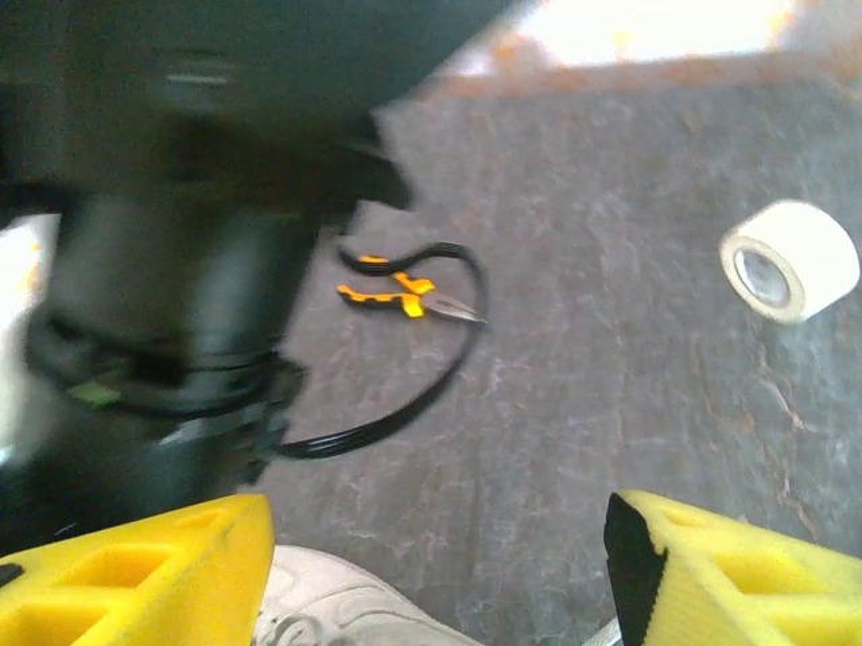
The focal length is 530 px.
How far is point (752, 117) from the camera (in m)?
0.462
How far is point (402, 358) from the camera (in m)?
0.447
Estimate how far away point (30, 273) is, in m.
0.465
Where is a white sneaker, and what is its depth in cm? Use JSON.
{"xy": [321, 599], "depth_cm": 29.1}
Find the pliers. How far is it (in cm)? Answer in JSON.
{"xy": [420, 296], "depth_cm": 46.1}
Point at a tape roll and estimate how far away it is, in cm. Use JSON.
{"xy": [791, 261], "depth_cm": 30.2}
